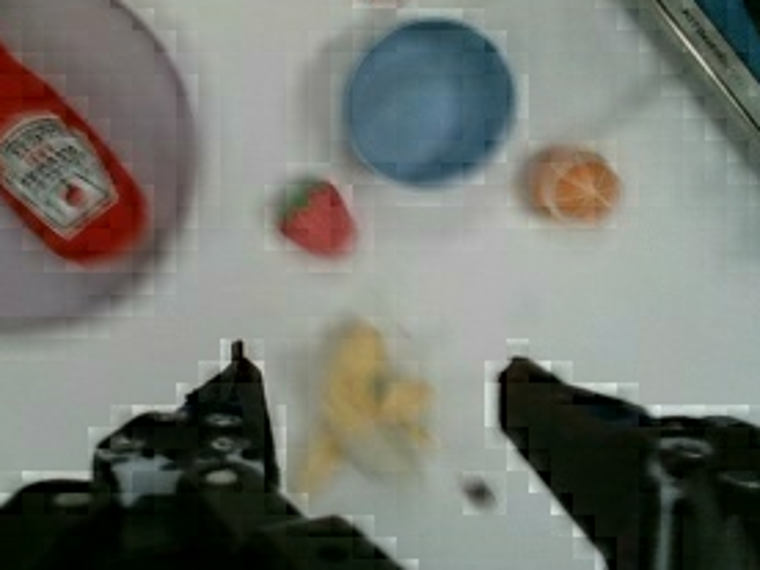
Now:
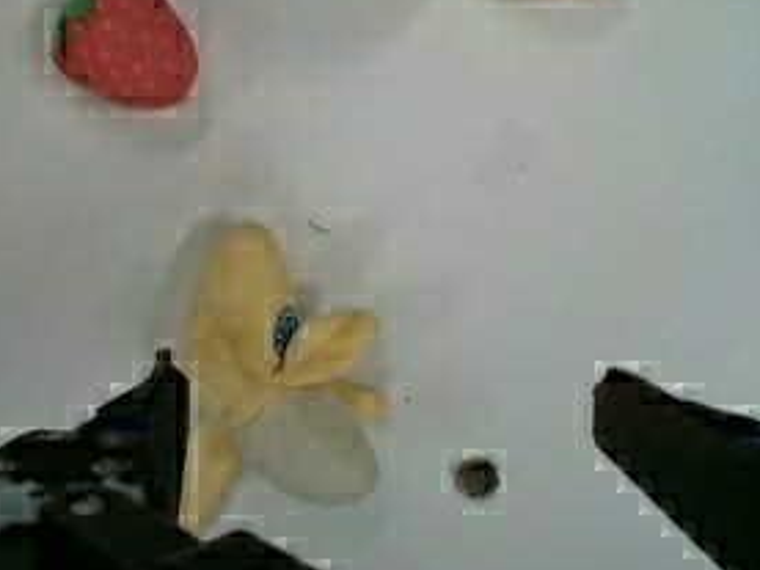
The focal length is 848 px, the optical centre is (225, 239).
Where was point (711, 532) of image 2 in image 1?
on the gripper
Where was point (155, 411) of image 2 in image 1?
on the gripper
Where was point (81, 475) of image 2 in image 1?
on the gripper
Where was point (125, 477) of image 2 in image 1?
on the gripper
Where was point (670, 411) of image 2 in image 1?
on the gripper
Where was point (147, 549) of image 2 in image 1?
on the gripper
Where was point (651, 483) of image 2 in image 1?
on the gripper
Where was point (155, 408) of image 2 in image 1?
on the gripper
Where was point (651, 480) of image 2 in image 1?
on the gripper
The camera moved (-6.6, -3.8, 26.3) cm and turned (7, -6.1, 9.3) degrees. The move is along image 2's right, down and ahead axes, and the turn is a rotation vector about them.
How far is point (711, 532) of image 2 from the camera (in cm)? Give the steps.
In image 1: it moves with the camera, so can't triangulate
Depth by eye ≈ 13.1 cm
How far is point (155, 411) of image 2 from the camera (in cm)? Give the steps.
In image 1: it moves with the camera, so can't triangulate
Depth by eye ≈ 13.4 cm
